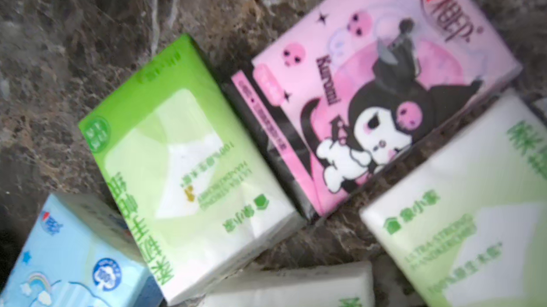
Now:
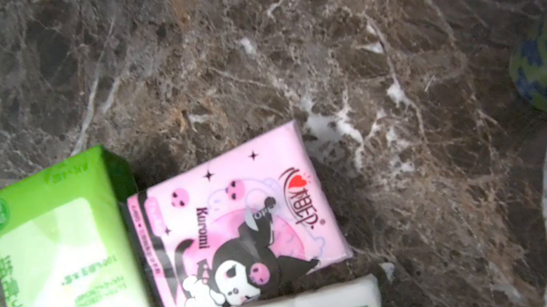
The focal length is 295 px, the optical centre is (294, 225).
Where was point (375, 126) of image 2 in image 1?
out of view
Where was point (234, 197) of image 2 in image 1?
[359, 33]
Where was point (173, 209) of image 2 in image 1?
[288, 69]
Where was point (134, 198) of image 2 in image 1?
[239, 74]
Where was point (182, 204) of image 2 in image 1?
[298, 59]
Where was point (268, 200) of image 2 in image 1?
[403, 23]
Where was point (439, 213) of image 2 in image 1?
out of view
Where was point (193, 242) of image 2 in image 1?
[320, 100]
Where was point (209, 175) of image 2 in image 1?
[323, 17]
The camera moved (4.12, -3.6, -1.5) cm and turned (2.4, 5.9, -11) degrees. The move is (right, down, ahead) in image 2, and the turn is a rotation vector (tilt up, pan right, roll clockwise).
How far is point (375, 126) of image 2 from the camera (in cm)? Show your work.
Match in image 1: out of view, so can't triangulate
Estimated depth: about 13.4 cm
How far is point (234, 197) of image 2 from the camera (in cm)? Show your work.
Match in image 1: (359, 33)
Lens distortion: small, but non-square pixels can throw off triangulation
Estimated depth: about 10.6 cm
